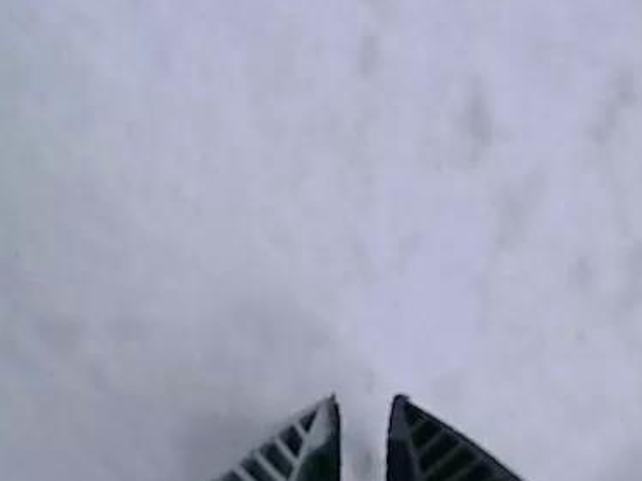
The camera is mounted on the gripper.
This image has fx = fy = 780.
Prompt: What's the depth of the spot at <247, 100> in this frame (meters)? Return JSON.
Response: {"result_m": 0.144}

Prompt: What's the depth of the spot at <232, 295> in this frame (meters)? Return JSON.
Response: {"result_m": 0.139}

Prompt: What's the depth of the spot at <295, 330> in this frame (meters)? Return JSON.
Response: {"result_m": 0.138}

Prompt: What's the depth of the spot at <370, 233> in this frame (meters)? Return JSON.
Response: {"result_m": 0.139}

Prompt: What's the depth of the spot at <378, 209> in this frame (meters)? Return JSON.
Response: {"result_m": 0.139}

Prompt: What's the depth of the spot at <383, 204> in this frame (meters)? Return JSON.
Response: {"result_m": 0.139}

